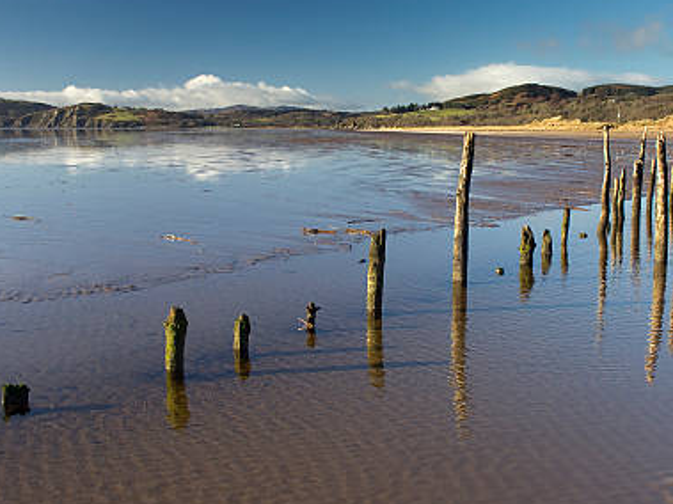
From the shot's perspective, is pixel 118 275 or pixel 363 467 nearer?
pixel 363 467

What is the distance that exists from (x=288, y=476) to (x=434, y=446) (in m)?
1.79

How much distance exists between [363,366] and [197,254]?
9846mm

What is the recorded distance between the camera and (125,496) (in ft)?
22.9

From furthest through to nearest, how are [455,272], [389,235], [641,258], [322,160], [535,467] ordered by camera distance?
[322,160]
[389,235]
[641,258]
[455,272]
[535,467]

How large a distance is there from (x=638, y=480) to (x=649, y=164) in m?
49.9

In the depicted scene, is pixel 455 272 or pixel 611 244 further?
pixel 611 244

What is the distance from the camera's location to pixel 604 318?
40.6 feet

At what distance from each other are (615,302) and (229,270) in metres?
9.51

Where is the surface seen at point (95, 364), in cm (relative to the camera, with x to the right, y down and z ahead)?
(-385, 180, 1060)

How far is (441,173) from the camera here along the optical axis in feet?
151

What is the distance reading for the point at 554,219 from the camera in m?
24.9

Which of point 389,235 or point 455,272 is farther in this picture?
point 389,235

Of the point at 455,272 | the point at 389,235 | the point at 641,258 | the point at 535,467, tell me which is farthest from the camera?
the point at 389,235

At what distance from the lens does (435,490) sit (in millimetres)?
6843

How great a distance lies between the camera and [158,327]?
489 inches

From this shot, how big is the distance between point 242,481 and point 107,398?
3127mm

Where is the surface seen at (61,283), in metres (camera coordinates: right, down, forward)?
(-6.55, 0.72, 15.77)

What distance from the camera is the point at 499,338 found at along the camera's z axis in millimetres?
11432

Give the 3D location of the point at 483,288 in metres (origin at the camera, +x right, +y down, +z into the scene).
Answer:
(3.49, 0.85, 14.85)

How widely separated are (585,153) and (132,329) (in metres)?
61.6

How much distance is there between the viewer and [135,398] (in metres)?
9.33

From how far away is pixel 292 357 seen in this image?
10.8 metres
